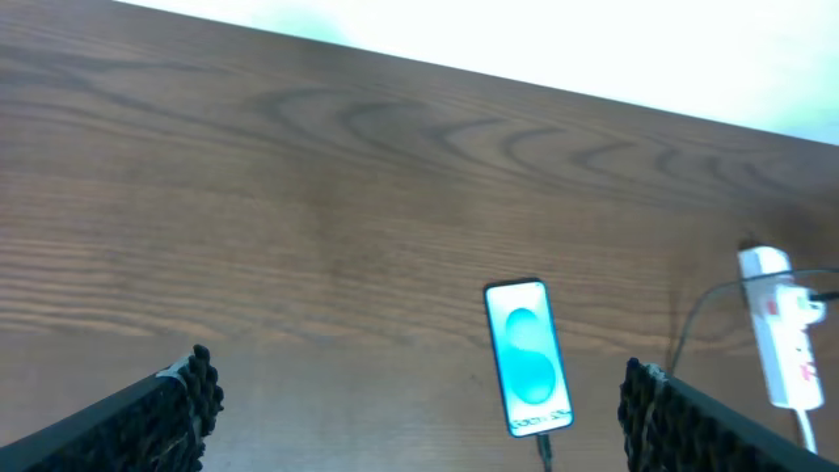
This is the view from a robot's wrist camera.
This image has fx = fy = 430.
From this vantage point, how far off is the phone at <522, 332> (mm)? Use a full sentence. The camera sees the phone at <522, 332> at a depth of 468mm.
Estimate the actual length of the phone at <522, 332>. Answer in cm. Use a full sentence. Lengthwise, the phone at <522, 332> comes in at around 16.2cm.
